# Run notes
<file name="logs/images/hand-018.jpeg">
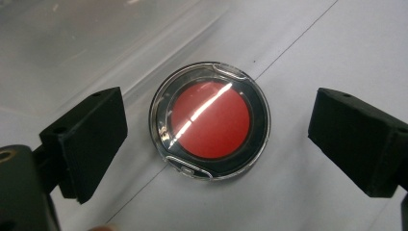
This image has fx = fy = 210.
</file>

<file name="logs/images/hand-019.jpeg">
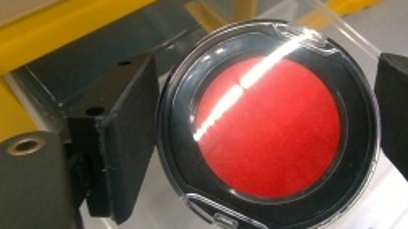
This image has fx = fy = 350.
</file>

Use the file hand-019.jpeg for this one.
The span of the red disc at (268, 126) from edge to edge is 37 mm.
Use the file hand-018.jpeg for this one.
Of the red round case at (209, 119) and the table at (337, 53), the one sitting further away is the table.
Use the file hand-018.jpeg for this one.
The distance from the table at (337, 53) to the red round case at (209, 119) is 93 mm.
